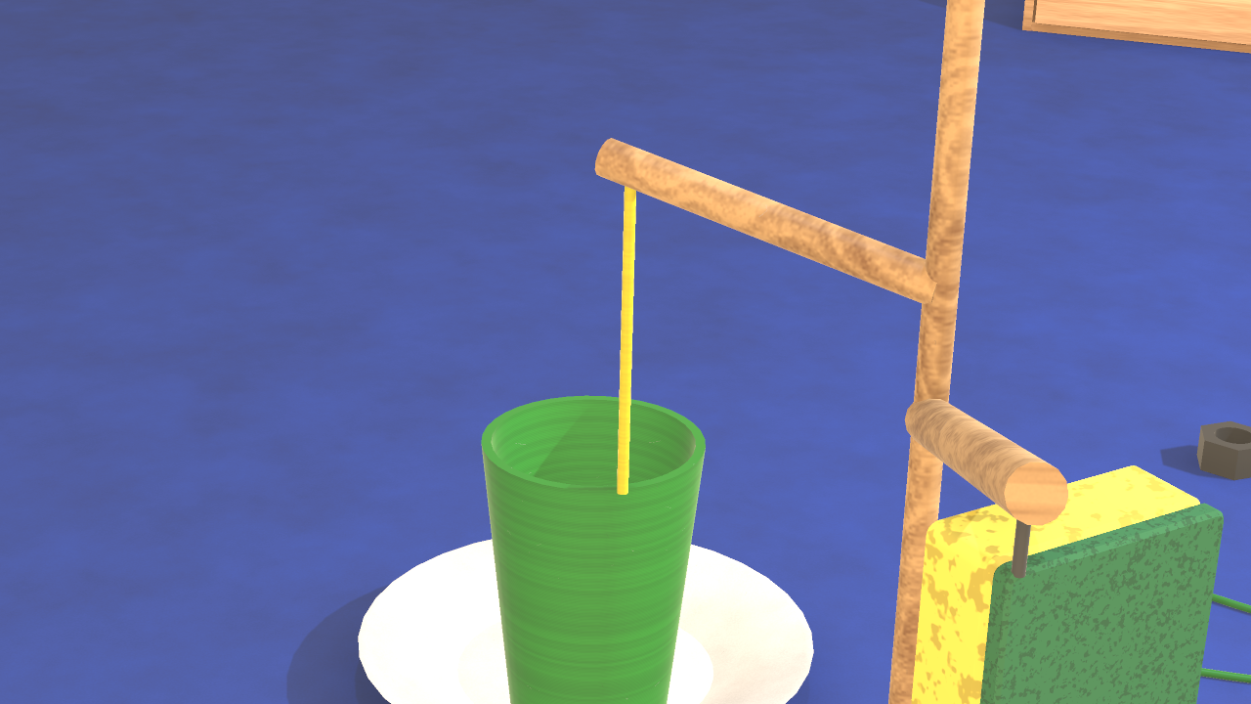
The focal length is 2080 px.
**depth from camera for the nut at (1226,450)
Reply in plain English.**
The camera is 41.8 inches from the nut at (1226,450).

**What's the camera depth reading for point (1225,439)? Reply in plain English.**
Roughly 42.7 inches.

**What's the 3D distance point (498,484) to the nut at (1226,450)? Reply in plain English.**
Close to 22.0 inches.

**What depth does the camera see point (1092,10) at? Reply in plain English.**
Looks like 75.4 inches.

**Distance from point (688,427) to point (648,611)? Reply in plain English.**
It comes to 2.3 inches.

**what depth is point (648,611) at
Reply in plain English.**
It's about 24.8 inches away.

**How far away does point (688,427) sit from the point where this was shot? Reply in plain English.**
It's about 25.4 inches away.

